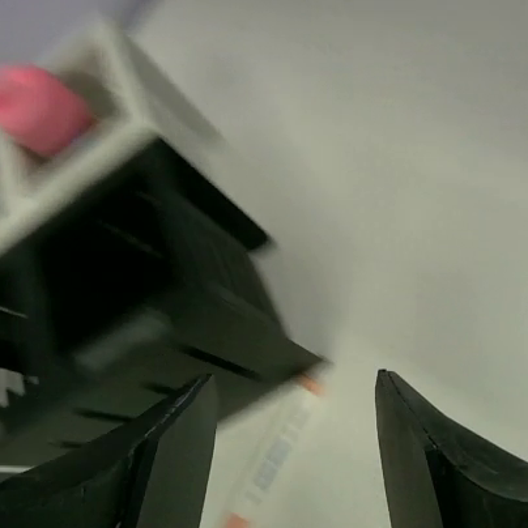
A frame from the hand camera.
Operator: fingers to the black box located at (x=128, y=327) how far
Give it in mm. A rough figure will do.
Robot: 100 millimeters.
